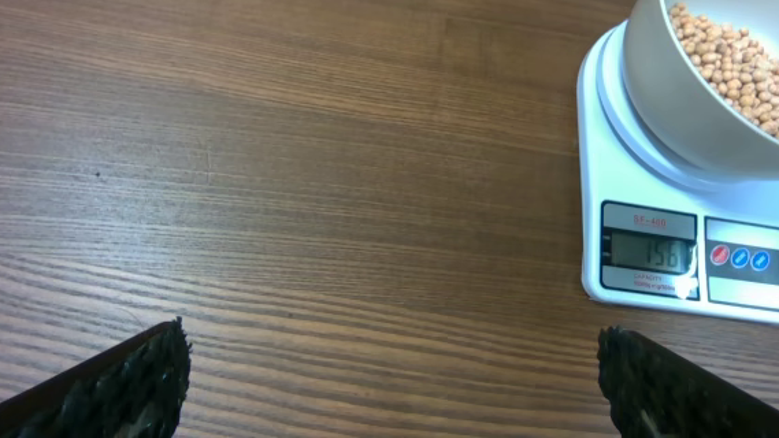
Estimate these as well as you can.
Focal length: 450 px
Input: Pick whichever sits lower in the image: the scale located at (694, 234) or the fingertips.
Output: The fingertips.
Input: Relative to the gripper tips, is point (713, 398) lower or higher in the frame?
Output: Lower.
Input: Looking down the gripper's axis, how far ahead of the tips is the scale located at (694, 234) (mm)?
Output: About 172 mm.
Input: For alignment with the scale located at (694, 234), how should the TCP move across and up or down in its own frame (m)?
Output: 0.186 m to the right / 0.076 m down.
